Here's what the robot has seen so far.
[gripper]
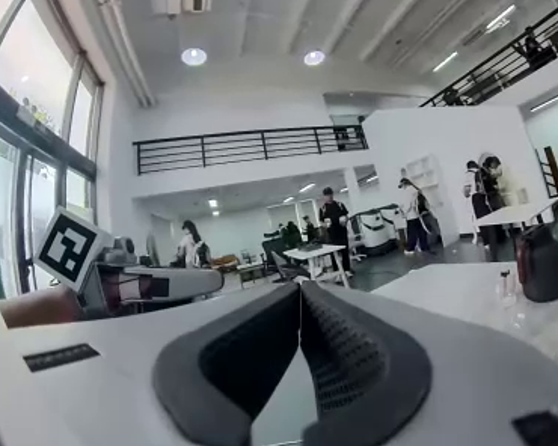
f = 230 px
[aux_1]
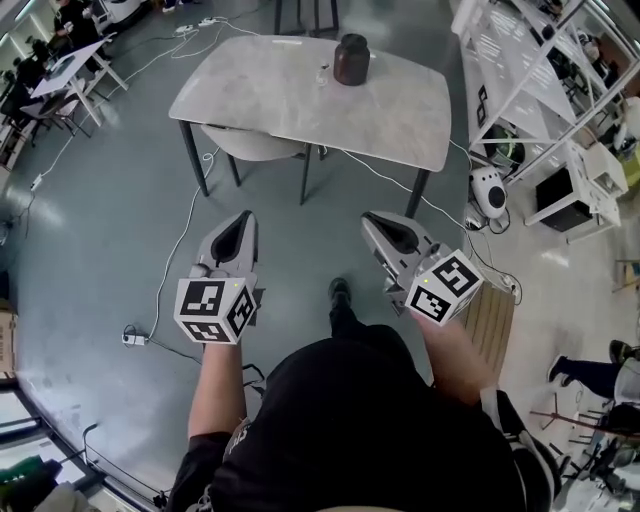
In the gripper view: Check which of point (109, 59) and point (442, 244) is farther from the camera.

Of point (109, 59) and point (442, 244), the one sitting further away is point (442, 244).

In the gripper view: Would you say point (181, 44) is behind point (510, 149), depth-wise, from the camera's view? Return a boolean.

True

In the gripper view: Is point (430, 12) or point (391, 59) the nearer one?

Of point (430, 12) and point (391, 59), the camera is closer to point (430, 12).

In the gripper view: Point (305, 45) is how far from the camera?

The camera's distance to point (305, 45) comes out to 528 centimeters.

